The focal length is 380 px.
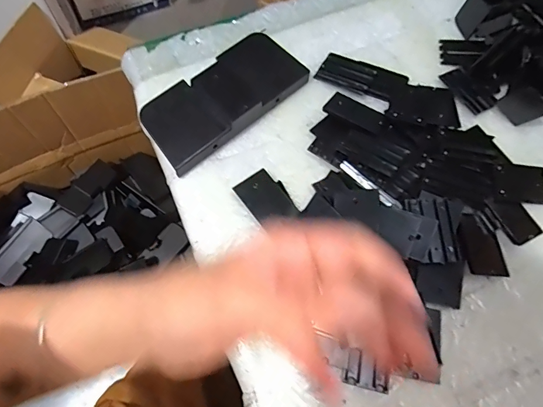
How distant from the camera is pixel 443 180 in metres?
0.354

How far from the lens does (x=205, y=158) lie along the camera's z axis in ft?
1.186

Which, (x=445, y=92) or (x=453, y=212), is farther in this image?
(x=445, y=92)

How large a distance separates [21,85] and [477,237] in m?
1.331

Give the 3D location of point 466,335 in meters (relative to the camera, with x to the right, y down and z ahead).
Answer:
(0.156, 0.107, 0.325)

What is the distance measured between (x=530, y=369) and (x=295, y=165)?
0.814 ft

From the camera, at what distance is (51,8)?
1110 mm

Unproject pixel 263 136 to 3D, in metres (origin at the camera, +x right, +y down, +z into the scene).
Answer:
(-0.009, -0.066, 0.379)

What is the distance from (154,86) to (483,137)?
327mm

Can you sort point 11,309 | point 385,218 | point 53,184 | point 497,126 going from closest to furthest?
1. point 11,309
2. point 385,218
3. point 497,126
4. point 53,184

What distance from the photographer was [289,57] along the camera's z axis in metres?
0.381

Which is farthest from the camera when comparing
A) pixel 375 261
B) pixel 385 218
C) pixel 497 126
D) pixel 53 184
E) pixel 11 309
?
pixel 53 184

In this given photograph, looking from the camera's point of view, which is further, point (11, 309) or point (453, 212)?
point (453, 212)

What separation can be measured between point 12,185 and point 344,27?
0.932m

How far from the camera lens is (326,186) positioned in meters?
0.351

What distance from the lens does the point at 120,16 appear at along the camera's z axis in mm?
1416

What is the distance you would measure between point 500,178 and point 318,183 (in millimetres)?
160

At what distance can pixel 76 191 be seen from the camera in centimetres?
96.7

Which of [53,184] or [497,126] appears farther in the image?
[53,184]

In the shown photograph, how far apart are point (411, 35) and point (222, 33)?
207 millimetres

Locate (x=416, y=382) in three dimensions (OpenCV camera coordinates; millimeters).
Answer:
(110, 138, 305)

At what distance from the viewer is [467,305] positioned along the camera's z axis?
334mm

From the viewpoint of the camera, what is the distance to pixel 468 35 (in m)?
0.434
